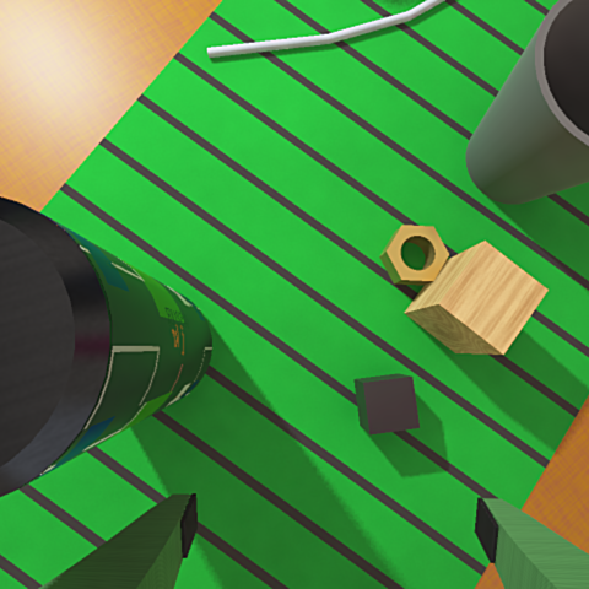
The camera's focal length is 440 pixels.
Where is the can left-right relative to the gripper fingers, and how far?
Best guess: 2.1 inches to the left.
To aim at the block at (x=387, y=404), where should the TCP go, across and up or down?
Move 0.9 inches to the right and 0.8 inches up.
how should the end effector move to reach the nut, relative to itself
Head 1.9 inches to the right, 3.2 inches up and 3.0 inches forward.
